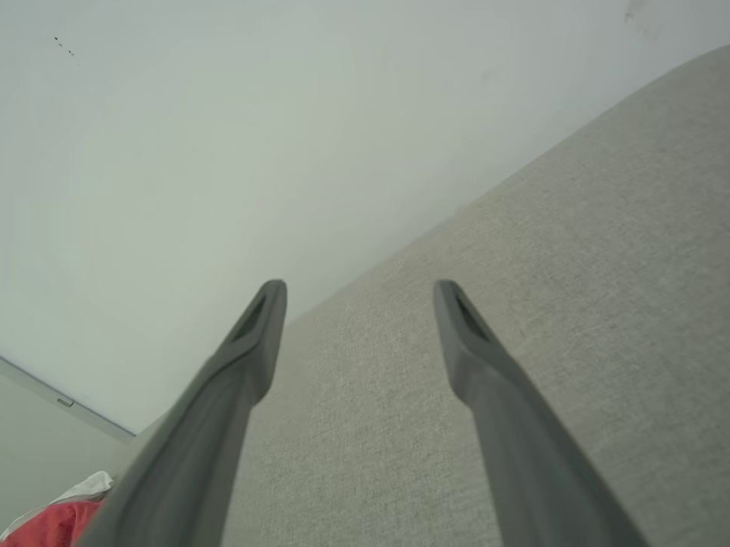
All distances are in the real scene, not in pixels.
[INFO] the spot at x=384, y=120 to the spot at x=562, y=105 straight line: 270 mm
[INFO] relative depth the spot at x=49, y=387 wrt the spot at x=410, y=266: 490 mm
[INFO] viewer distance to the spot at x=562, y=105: 558 mm
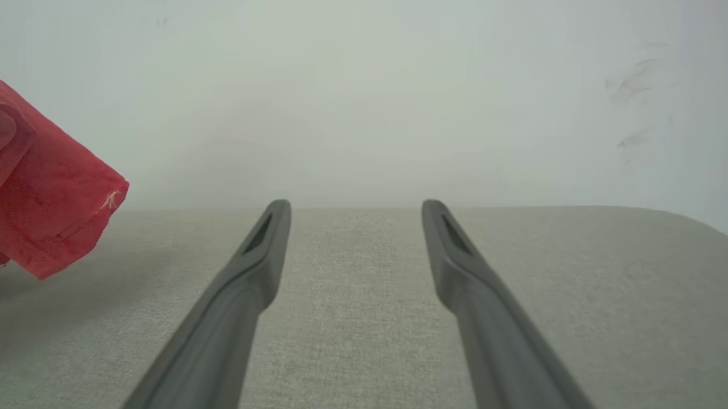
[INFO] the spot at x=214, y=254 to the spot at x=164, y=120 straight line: 391 mm
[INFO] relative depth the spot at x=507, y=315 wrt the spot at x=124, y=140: -548 mm
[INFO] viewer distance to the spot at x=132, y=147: 622 mm
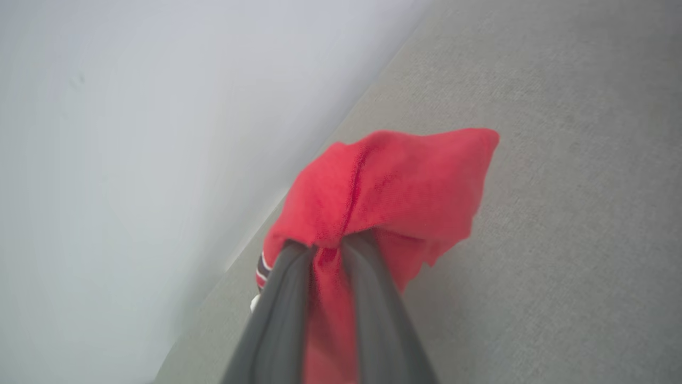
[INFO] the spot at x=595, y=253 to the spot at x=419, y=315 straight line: 171 mm
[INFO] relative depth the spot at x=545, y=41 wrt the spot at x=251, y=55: -103 mm
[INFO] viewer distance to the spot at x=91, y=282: 429 mm
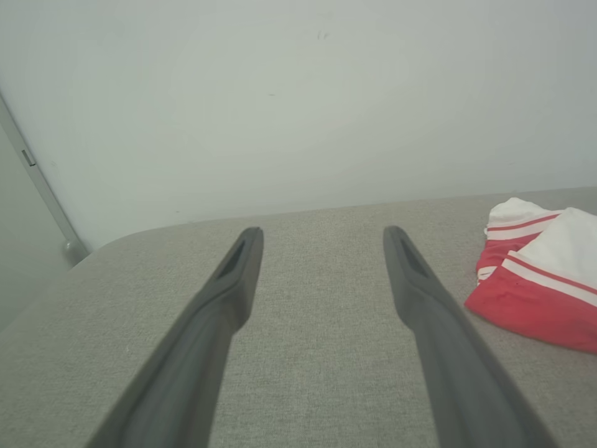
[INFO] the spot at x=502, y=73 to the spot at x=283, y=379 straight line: 638 mm
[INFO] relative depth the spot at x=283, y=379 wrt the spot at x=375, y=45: -299 mm
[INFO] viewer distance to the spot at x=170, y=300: 339 mm
